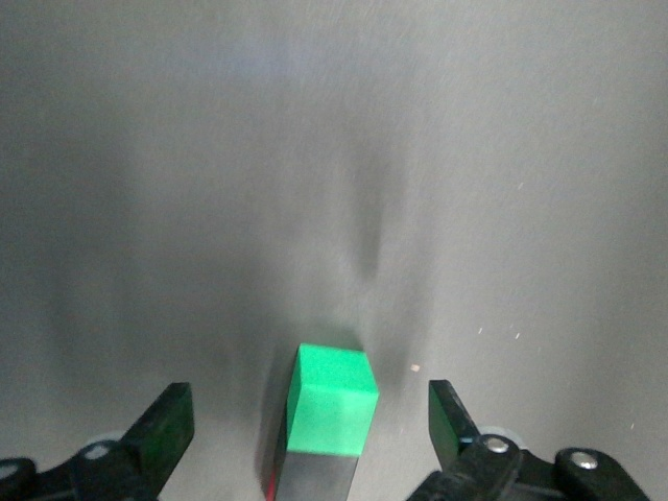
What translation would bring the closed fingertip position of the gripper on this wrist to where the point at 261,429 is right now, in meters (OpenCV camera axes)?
(-0.030, 0.031, 0.051)

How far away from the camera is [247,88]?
16.4 centimetres

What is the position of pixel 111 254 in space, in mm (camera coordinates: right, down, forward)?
(-101, 0, 179)

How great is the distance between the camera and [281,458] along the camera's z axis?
18.8cm

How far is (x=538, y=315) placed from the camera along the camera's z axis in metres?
0.215

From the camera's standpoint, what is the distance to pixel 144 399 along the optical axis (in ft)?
0.661

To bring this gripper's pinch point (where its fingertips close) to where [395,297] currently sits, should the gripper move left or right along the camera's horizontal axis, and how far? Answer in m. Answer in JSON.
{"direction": "right", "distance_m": 0.039}

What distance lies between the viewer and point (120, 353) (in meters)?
0.193

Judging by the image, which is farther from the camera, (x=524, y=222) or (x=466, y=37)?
(x=524, y=222)

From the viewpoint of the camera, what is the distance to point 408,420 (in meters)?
0.225

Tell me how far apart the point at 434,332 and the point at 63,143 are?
7.45 inches

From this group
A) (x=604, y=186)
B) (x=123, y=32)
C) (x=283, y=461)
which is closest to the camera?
(x=123, y=32)

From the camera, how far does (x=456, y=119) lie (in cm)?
17.9

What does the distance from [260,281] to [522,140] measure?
13.8 cm

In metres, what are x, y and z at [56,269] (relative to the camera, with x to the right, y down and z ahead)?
(-0.125, 0.007, 0.178)

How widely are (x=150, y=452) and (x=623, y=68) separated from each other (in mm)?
241

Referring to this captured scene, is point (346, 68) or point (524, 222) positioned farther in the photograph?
point (524, 222)

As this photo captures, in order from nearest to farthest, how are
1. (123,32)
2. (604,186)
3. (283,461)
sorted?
(123,32) < (283,461) < (604,186)

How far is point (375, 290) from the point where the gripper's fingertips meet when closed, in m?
0.064

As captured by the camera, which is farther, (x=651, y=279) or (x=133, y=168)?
(x=651, y=279)

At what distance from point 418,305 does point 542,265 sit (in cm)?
6.8

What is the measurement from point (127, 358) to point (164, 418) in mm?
82

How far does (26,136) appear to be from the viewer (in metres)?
0.160

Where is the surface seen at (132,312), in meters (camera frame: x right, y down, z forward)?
(-0.096, 0.027, 0.188)

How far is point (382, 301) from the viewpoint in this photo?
7.95 inches

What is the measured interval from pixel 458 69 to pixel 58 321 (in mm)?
212

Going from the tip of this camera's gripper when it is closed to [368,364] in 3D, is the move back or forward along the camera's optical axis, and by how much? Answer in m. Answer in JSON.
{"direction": "forward", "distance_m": 0.047}
